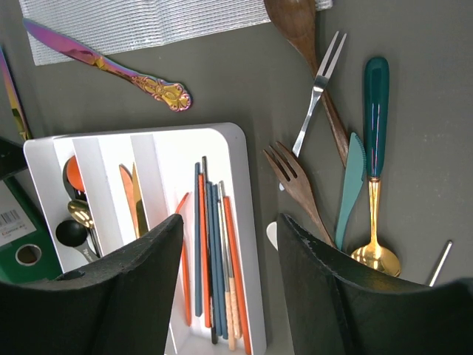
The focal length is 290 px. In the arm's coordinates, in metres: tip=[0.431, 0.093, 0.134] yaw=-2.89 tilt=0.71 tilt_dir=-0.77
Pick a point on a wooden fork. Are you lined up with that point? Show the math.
Wooden fork: pixel (291, 175)
Where the gripper would land, going straight down: (283, 172)
Offset right in the picture: about 0.007 m
Offset up in the picture: about -0.002 m
Picture right, in the arm's axes = (cos(yaw), sin(yaw)) = (cos(-2.89), sin(-2.89)) = (-0.969, -0.249)
Picture up, in the arm's axes = (-sin(yaw), cos(yaw)) = (0.249, -0.969)
Move = offset right * picture right + offset up * picture up = 0.007 * (-0.969, -0.249) + (-0.002) * (0.249, -0.969) = (-0.007, 0.000) m
Target = tip + move = (0.431, 0.093) + (-0.007, 0.000) = (0.424, 0.093) m
Length of the move = sqrt((-0.007)^2 + 0.000^2) = 0.007 m
Lined up (within 0.02 m)? 0.007 < 0.02, so yes
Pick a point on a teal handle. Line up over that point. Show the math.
Teal handle: pixel (377, 70)
Where the gripper would land, going straight down: (283, 172)
Offset right in the picture: about 0.062 m
Offset up in the picture: about 0.079 m
Picture right, in the arm's axes = (cos(yaw), sin(yaw)) = (cos(-2.89), sin(-2.89)) = (-0.969, -0.249)
Picture up, in the arm's axes = (-sin(yaw), cos(yaw)) = (0.249, -0.969)
Move = offset right * picture right + offset up * picture up = 0.062 * (-0.969, -0.249) + 0.079 * (0.249, -0.969) = (-0.040, -0.092) m
Target = tip + move = (0.431, 0.093) + (-0.040, -0.092) = (0.391, 0.001) m
Length of the move = sqrt((-0.040)^2 + (-0.092)^2) = 0.100 m
Lined up already (within 0.02 m)? 0.100 >= 0.02, so no
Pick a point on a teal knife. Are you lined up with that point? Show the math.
Teal knife: pixel (355, 170)
Where the gripper would land, going straight down: (283, 172)
Offset right in the picture: about 0.056 m
Offset up in the picture: about 0.008 m
Picture right, in the arm's axes = (cos(yaw), sin(yaw)) = (cos(-2.89), sin(-2.89)) = (-0.969, -0.249)
Picture up, in the arm's axes = (-sin(yaw), cos(yaw)) = (0.249, -0.969)
Move = offset right * picture right + offset up * picture up = 0.056 * (-0.969, -0.249) + 0.008 * (0.249, -0.969) = (-0.052, -0.022) m
Target = tip + move = (0.431, 0.093) + (-0.052, -0.022) = (0.379, 0.071) m
Length of the move = sqrt((-0.052)^2 + (-0.022)^2) = 0.056 m
Lined up (within 0.02 m)? 0.056 >= 0.02, so no
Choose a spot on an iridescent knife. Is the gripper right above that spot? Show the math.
Iridescent knife: pixel (171, 92)
Where the gripper would land, going straight down: (283, 172)
Offset right in the picture: about -0.110 m
Offset up in the picture: about 0.065 m
Picture right, in the arm's axes = (cos(yaw), sin(yaw)) = (cos(-2.89), sin(-2.89)) = (-0.969, -0.249)
Picture up, in the arm's axes = (-sin(yaw), cos(yaw)) = (0.249, -0.969)
Move = offset right * picture right + offset up * picture up = -0.110 * (-0.969, -0.249) + 0.065 * (0.249, -0.969) = (0.123, -0.036) m
Target = tip + move = (0.431, 0.093) + (0.123, -0.036) = (0.554, 0.057) m
Length of the move = sqrt(0.123^2 + (-0.036)^2) = 0.128 m
Lined up (within 0.02 m)? 0.128 >= 0.02, so no
